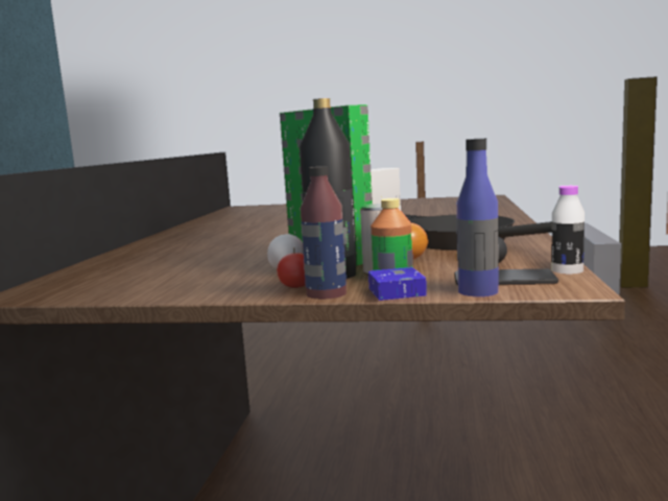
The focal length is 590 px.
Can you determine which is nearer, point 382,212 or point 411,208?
point 382,212

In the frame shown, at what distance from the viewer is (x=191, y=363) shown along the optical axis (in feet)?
6.302

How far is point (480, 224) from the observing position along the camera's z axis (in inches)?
33.45

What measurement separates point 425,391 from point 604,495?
0.908 meters

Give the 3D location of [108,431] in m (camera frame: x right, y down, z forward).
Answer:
(-0.550, 0.441, 1.427)

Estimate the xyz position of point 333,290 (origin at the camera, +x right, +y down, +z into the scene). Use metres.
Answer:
(-0.001, 0.062, 0.908)

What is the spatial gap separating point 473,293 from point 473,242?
0.078 meters

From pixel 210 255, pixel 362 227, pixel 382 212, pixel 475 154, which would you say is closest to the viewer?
pixel 475 154

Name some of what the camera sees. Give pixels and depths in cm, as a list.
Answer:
- box (397, 283): 88.2 cm
- bottle (568, 232): 95.9 cm

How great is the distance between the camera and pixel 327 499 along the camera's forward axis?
6.133 feet

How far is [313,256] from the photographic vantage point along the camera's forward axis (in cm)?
89.9

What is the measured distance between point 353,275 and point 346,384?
1.779 metres

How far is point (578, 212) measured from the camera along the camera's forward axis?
0.954 m

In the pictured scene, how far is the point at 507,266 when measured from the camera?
1.047 m

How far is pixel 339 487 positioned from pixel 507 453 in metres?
0.614

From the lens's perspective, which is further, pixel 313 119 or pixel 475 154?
pixel 313 119

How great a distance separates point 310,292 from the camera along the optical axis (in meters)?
0.918

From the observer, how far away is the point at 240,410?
238.2 centimetres
